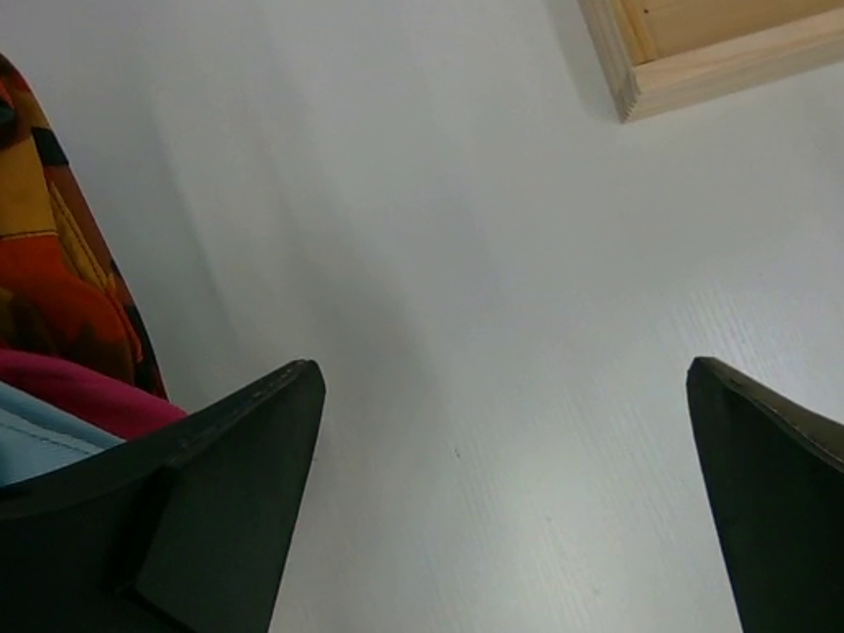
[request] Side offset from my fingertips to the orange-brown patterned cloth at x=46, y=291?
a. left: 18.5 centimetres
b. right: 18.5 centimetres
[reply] a. left: 18.5 centimetres
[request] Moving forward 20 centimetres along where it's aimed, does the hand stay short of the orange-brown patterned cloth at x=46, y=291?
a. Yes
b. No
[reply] b. No
